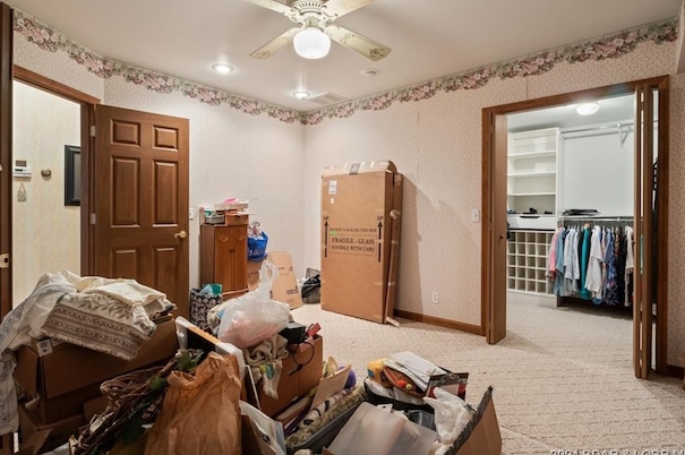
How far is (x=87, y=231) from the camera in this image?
3.11m

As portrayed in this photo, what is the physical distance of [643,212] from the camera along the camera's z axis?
257 centimetres

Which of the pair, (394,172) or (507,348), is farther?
(394,172)

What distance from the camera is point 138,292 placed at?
5.60 ft

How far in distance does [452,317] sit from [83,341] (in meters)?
3.20

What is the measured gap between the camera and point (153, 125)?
11.1ft

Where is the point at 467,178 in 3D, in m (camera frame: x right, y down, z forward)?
(1.25, -0.49, 3.63)

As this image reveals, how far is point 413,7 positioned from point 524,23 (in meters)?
0.90

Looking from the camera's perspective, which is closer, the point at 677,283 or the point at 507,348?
the point at 677,283

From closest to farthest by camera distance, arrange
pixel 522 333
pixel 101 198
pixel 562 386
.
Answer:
pixel 562 386 → pixel 101 198 → pixel 522 333

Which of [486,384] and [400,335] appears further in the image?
[400,335]

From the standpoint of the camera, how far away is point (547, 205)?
5487 millimetres

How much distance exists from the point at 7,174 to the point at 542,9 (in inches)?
129

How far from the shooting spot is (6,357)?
4.98 feet

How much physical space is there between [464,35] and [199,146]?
2.88 m

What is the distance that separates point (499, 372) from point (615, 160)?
12.9 ft

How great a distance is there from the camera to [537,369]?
9.17ft

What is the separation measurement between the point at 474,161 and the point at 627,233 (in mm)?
2324

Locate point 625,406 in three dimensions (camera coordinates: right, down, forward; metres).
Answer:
(1.73, 1.10, 2.24)

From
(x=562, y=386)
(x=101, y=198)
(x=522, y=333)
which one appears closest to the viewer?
(x=562, y=386)

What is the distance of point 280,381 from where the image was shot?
1.71m

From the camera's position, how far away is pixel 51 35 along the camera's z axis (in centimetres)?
275

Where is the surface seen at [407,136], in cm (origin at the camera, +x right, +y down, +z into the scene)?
(72, -103, 407)
